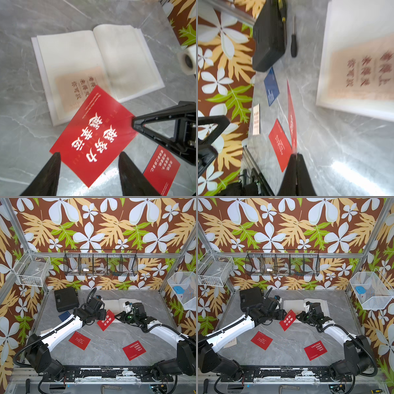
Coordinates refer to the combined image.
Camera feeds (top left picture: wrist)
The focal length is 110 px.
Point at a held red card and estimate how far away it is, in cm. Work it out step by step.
Pixel: (94, 135)
Opposite edges: (67, 165), (121, 104)
Span in the image = √((121 - 67)² + (165 - 104)²) = 81 px
Physical span ≈ 13.5 cm
Distance = focal length · physical span / span in the image = 110 · 13.5 / 81 = 18.3 cm
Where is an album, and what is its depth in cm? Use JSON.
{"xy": [123, 56], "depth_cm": 39.1}
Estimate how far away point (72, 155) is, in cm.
18.8
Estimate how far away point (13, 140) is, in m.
0.245
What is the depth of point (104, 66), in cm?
34.9
